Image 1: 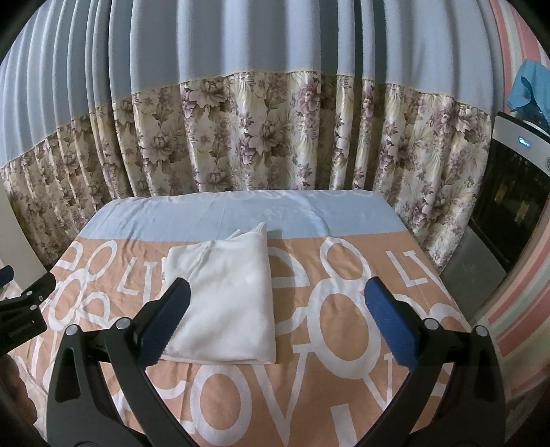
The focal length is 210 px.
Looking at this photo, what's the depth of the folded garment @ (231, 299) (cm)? 31.3
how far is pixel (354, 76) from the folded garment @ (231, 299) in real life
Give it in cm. 74.7
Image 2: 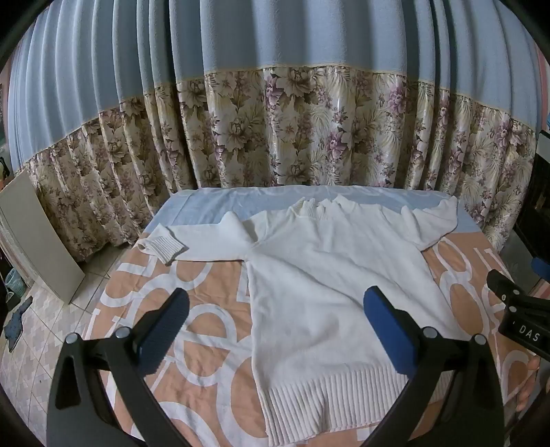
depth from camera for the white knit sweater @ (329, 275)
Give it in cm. 37.7
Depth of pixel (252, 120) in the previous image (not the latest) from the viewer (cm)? 67.1
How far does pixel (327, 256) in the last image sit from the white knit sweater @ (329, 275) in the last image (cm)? 4.4
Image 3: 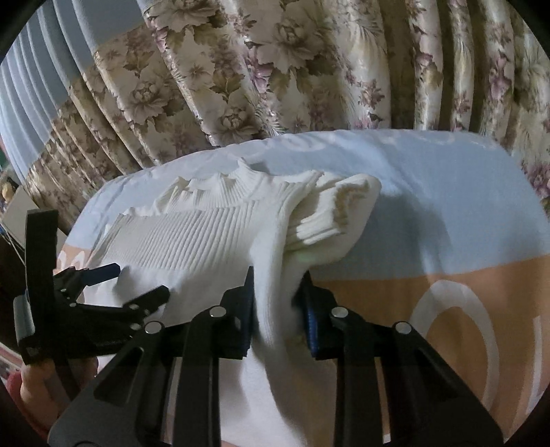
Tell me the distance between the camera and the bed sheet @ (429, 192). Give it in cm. 18.4
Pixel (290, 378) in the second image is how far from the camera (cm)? 23.4
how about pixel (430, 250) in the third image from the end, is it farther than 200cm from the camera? No
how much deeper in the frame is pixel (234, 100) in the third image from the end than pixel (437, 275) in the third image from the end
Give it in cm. 30.9
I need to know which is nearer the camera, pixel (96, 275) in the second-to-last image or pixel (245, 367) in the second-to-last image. pixel (245, 367) in the second-to-last image
